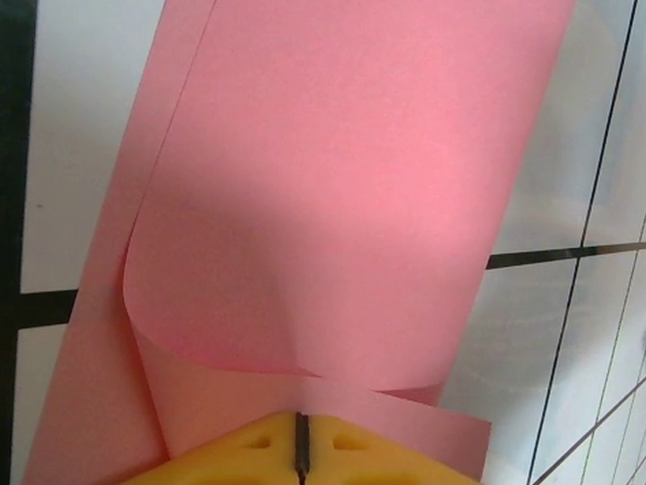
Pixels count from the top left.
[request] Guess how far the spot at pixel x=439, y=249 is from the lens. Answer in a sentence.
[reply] Its depth is about 12.2 centimeters.
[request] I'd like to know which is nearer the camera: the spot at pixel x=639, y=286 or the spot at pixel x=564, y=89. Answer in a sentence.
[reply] The closer one is the spot at pixel x=564, y=89.
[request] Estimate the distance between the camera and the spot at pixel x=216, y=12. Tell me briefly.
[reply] About 6.6 centimeters from the camera.
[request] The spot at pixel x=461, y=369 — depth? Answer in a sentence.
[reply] The depth is 14.6 centimeters.
